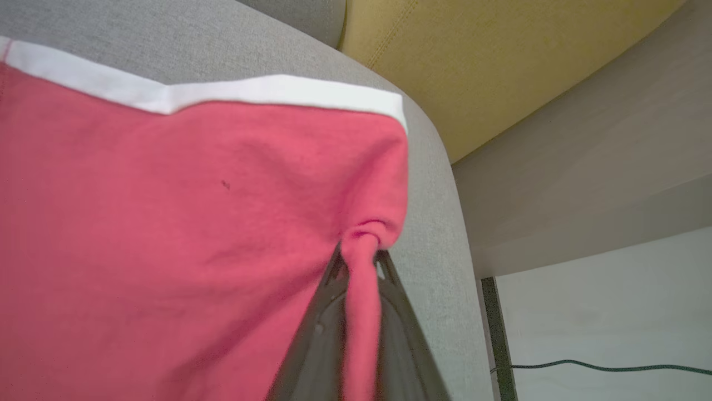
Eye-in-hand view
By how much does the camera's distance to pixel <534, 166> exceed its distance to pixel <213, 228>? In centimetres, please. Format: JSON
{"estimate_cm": 31.4}

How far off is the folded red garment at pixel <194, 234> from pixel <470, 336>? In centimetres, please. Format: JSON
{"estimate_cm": 21.7}

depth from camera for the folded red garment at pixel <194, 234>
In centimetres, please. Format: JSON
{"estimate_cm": 13.5}

